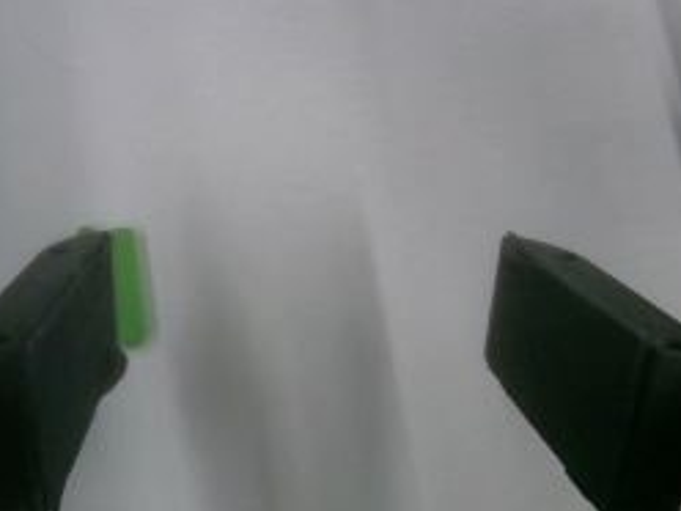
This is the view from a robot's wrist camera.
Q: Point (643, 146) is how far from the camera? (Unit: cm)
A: About 15.9 cm
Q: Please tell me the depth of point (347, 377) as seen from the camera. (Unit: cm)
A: About 13.5 cm
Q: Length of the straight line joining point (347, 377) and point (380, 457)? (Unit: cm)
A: About 1.9 cm
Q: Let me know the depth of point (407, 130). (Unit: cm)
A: About 14.4 cm
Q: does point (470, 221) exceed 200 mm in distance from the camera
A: No
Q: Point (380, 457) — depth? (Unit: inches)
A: About 5.3 in
